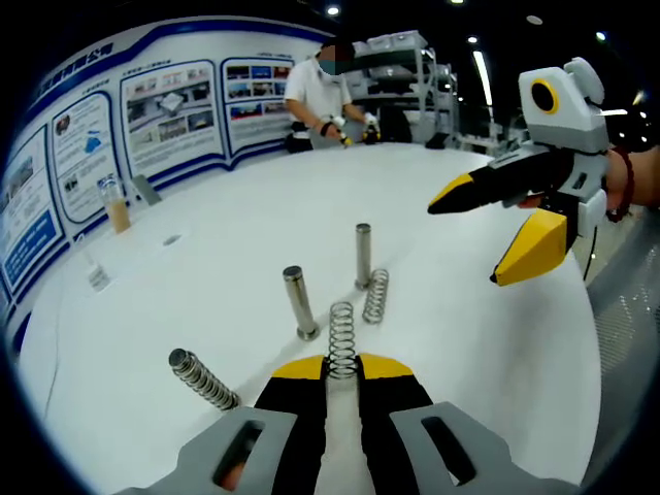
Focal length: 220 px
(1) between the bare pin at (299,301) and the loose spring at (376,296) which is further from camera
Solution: the loose spring
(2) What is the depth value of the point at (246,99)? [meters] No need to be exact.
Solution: about 1.72 m
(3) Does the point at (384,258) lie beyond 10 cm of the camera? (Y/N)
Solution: Y
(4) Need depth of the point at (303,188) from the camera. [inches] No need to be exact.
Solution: about 19 in
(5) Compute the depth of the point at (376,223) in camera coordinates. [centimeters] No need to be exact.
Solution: about 30 cm
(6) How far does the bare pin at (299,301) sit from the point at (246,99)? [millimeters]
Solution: about 2431 mm
